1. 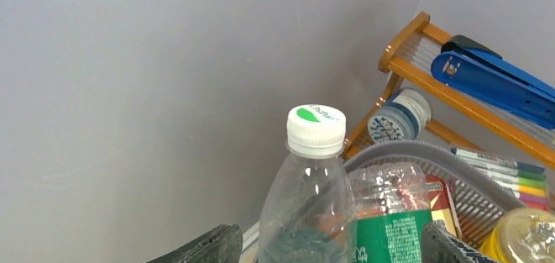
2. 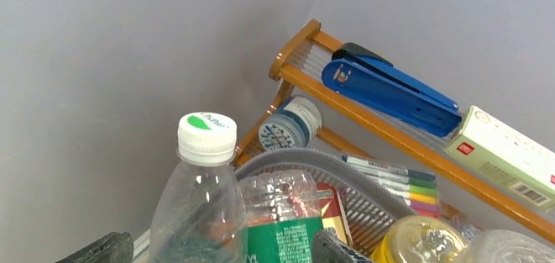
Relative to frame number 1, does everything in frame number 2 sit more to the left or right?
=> Left.
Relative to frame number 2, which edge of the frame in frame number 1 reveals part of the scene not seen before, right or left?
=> Left.
